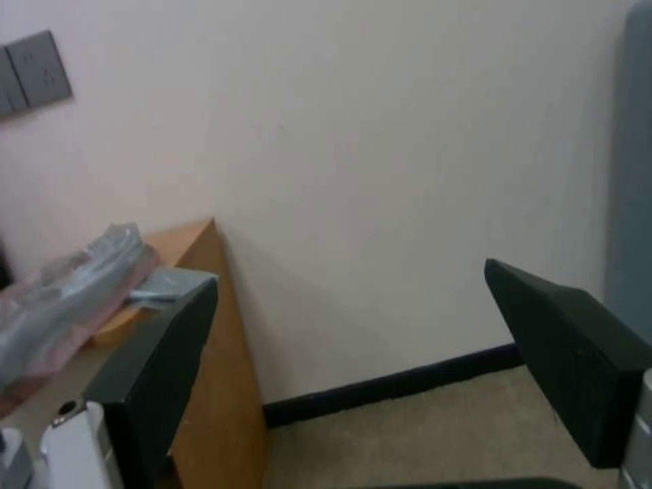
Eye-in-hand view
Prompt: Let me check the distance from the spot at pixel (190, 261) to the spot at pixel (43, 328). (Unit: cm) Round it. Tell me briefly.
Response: Best guess: 23cm.

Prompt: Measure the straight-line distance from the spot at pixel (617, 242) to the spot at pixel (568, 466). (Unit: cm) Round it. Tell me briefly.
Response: Straight line: 36cm.

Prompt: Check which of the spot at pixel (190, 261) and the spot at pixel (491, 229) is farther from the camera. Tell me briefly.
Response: Farther: the spot at pixel (491, 229)

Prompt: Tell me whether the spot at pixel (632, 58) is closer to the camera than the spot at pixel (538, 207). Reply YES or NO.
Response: YES

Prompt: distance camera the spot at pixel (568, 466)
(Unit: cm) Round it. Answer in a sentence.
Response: It's 62cm away.

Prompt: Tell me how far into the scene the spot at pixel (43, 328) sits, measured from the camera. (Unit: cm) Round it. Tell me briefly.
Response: Somewhere near 35cm.

